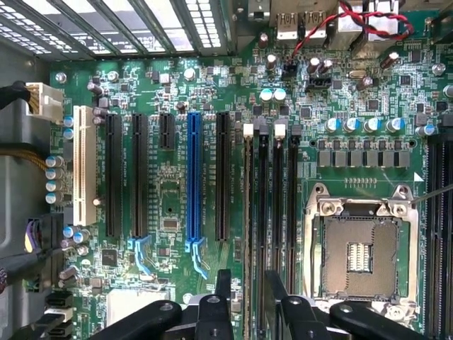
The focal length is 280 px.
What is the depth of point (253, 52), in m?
0.199
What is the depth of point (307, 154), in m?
0.197
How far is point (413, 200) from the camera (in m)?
0.184
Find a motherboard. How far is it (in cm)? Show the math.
Location: (245, 164)
Endpoints: (48, 186), (427, 171)
Apparent size = sqrt((427 - 48)**2 + (186 - 171)**2) = 379 px
Real size ~ 27.1 cm
Distance = focal length * real size / apparent size = 280 * 27.1 / 379 = 20.0 cm
